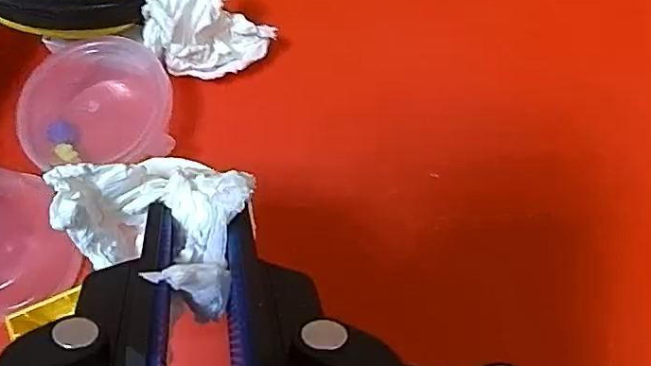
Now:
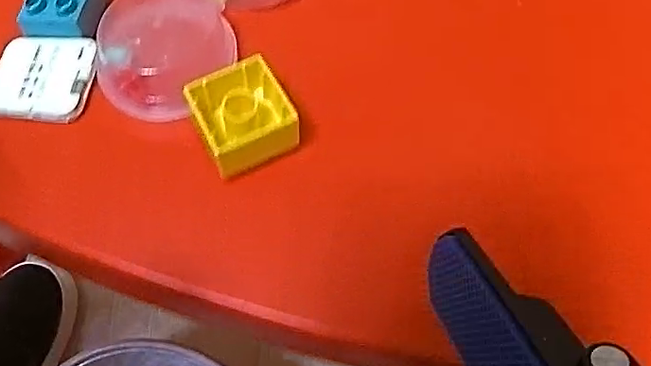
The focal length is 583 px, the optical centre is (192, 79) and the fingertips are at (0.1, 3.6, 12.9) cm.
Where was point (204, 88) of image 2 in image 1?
[28, 317]
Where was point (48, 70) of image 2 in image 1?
out of view
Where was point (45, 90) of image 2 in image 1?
out of view
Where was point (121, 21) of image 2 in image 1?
out of view
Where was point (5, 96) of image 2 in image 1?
out of view
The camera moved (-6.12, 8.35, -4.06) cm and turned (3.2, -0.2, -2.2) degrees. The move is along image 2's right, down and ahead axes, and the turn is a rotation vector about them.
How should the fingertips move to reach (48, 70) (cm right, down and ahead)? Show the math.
In image 1: out of view, so can't triangulate
Depth by eye ≈ 24.8 cm
Right of the camera = (x - centre x) × depth / focal length = (48 - 192) × 24.8 / 583 = -6.1 cm
Down from the camera = (y - centre y) × depth / focal length = (70 - 79) × 24.8 / 583 = -0.4 cm
From the fingertips = (right, down, depth) - fingertips = (-6.1, -0.4, 24.8) - (0.1, 3.6, 12.9) = (-6.2, -4.0, 11.9) cm
Between the fingers? no
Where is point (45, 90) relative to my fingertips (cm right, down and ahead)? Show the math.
In image 1: out of view, so can't triangulate
Depth by eye ≈ 24.2 cm
Right of the camera = (x - centre x) × depth / focal length = (45 - 192) × 24.2 / 583 = -6.1 cm
Down from the camera = (y - centre y) × depth / focal length = (90 - 79) × 24.2 / 583 = 0.5 cm
From the fingertips = (right, down, depth) - fingertips = (-6.1, 0.5, 24.2) - (0.1, 3.6, 12.9) = (-6.2, -3.1, 11.3) cm
Between the fingers? no
